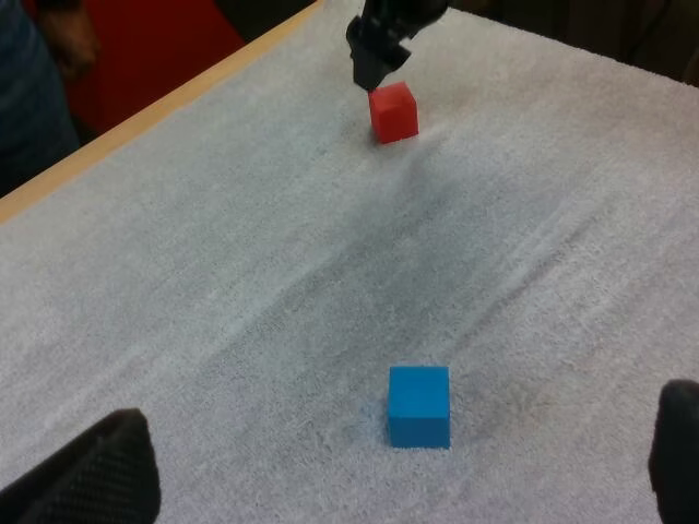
[request] how much further is the surface at (259, 203) than the surface at (453, 419) from the cam
(Unit: centimeters)
[reply] 17.4
[request] Who is nearer to the camera, the surface at (555, 437) or the surface at (469, 195)?
[reply] surface at (555, 437)
[request] Tell me the distance from the camera to the surface at (355, 240). (Unit: centimeters)
[reply] 58.3
[request] Give me the depth of the surface at (218, 503). (Unit: centimeters)
[reply] 44.0
[request] What's the z-distance of the surface at (421, 371) from the camera? (Unit: centimeters)
[reply] 44.3
[request] How long would a straight line from the surface at (218, 503) to the surface at (453, 419) be? (Unit: centimeters)
[reply] 16.6
